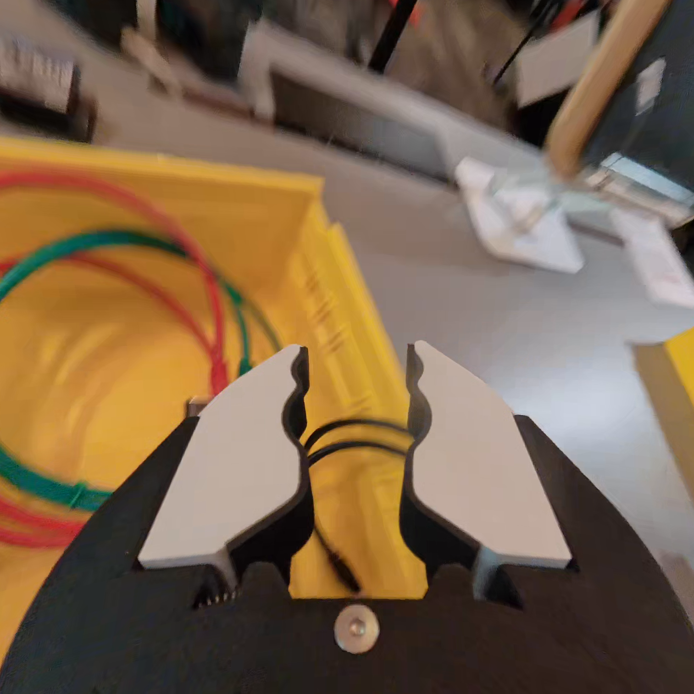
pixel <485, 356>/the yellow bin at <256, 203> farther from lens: Pixel <485, 356>
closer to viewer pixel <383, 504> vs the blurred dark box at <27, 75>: Pixel <383, 504>
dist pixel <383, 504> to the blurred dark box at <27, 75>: 37 cm
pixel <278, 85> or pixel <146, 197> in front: Pixel <146, 197>
